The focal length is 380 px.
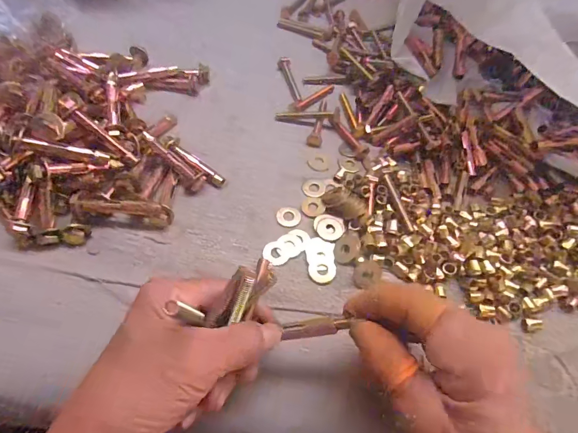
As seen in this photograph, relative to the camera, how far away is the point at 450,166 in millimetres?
349

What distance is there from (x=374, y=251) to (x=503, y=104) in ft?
0.727

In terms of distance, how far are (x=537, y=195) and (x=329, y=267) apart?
19.6 cm

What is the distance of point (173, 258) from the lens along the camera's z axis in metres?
0.281

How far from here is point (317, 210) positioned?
0.321 m

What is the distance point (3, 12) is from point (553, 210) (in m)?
0.524

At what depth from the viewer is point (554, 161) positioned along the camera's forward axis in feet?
1.126

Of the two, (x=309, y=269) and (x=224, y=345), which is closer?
(x=224, y=345)

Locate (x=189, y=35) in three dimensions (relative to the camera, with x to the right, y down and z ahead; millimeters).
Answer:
(-114, -206, 436)

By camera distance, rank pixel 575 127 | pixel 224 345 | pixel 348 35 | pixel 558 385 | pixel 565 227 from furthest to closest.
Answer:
pixel 348 35 → pixel 575 127 → pixel 565 227 → pixel 558 385 → pixel 224 345

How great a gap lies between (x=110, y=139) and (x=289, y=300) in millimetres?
188

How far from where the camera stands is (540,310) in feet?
0.916

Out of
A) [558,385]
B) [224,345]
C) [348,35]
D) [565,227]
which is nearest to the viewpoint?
[224,345]

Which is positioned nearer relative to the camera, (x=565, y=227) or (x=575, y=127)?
(x=565, y=227)

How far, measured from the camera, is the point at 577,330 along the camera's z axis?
274 millimetres

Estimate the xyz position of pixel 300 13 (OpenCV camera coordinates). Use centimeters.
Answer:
(1.4, -25.2, 47.4)

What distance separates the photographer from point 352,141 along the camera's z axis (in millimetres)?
365

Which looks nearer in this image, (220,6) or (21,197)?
(21,197)

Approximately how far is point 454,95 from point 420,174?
109 millimetres

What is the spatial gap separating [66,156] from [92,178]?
0.074 ft

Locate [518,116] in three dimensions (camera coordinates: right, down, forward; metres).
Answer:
(0.221, -0.096, 0.367)

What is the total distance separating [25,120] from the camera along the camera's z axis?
27.1cm

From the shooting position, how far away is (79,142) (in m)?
0.284
